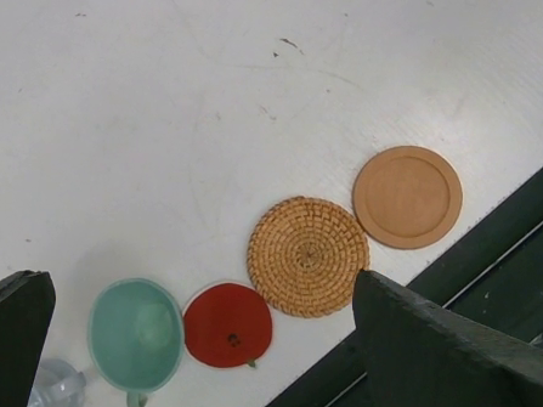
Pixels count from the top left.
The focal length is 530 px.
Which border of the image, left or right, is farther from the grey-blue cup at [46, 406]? right
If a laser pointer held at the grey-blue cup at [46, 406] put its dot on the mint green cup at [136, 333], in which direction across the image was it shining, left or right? right
